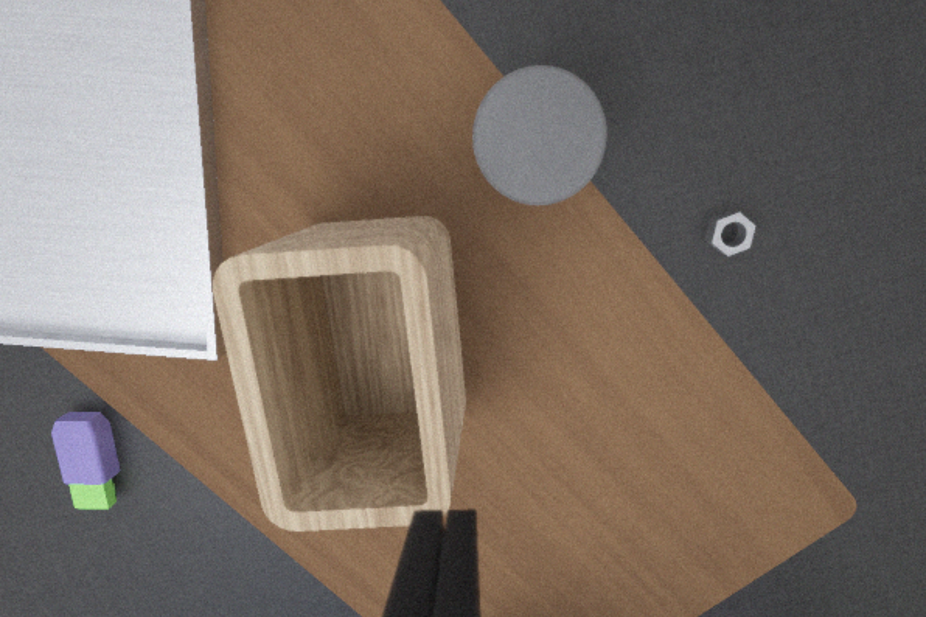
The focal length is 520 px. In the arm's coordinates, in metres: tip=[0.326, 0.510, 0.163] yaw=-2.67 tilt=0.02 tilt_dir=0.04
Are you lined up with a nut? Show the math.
Nut: pixel (738, 241)
Where the gripper would land: (480, 307)
Gap right in the image ~ 0.109 m
Gap up in the image ~ 0.030 m
Image right, in the arm's axes = (cos(yaw), sin(yaw)) = (cos(-2.67), sin(-2.67)) = (-0.891, -0.454)
Image up, in the arm's axes = (-sin(yaw), cos(yaw)) = (0.454, -0.891)
Move = gap right * image right + gap up * image up = 0.109 * (-0.891, -0.454) + 0.030 * (0.454, -0.891) = (-0.083, -0.076) m
New position = tip + move = (0.326, 0.510) + (-0.083, -0.076) = (0.243, 0.434) m
Distance to move = sqrt((-0.083)**2 + (-0.076)**2) = 0.113 m
Lined up (within 0.02 m)? 0.113 >= 0.02, so no
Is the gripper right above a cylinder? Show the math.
Cylinder: pixel (539, 135)
Where the gripper would land: (480, 307)
Gap right in the image ~ 0.024 m
Gap up in the image ~ 0.073 m
Image right, in the arm's axes = (cos(yaw), sin(yaw)) = (cos(-2.67), sin(-2.67)) = (-0.891, -0.454)
Image up, in the arm's axes = (-sin(yaw), cos(yaw)) = (0.454, -0.891)
Move = gap right * image right + gap up * image up = 0.024 * (-0.891, -0.454) + 0.073 * (0.454, -0.891) = (0.012, -0.076) m
New position = tip + move = (0.326, 0.510) + (0.012, -0.076) = (0.338, 0.434) m
Distance to move = sqrt(0.012**2 + (-0.076)**2) = 0.077 m
Lined up (within 0.02 m)? 0.077 >= 0.02, so no
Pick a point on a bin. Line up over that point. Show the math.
Bin: pixel (347, 370)
Where the gripper would land: (480, 307)
Gap right in the image ~ -0.061 m
Gap up in the image ~ -0.028 m
Image right, in the arm's axes = (cos(yaw), sin(yaw)) = (cos(-2.67), sin(-2.67)) = (-0.891, -0.454)
Image up, in the arm's axes = (-sin(yaw), cos(yaw)) = (0.454, -0.891)
Move = gap right * image right + gap up * image up = -0.061 * (-0.891, -0.454) + (-0.028) * (0.454, -0.891) = (0.042, 0.053) m
New position = tip + move = (0.326, 0.510) + (0.042, 0.053) = (0.368, 0.563) m
Distance to move = sqrt(0.042**2 + 0.053**2) = 0.068 m
Lined up before the move (within 0.02 m)? 0.068 >= 0.02, so no
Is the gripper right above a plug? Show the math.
Plug: pixel (87, 457)
Where the gripper would land: (480, 307)
Gap right in the image ~ -0.185 m
Gap up in the image ~ -0.068 m
Image right, in the arm's axes = (cos(yaw), sin(yaw)) = (cos(-2.67), sin(-2.67)) = (-0.891, -0.454)
Image up, in the arm's axes = (-sin(yaw), cos(yaw)) = (0.454, -0.891)
Move = gap right * image right + gap up * image up = -0.185 * (-0.891, -0.454) + (-0.068) * (0.454, -0.891) = (0.134, 0.145) m
New position = tip + move = (0.326, 0.510) + (0.134, 0.145) = (0.460, 0.655) m
Distance to move = sqrt(0.134**2 + 0.145**2) = 0.197 m
Lined up (within 0.02 m)? 0.197 >= 0.02, so no
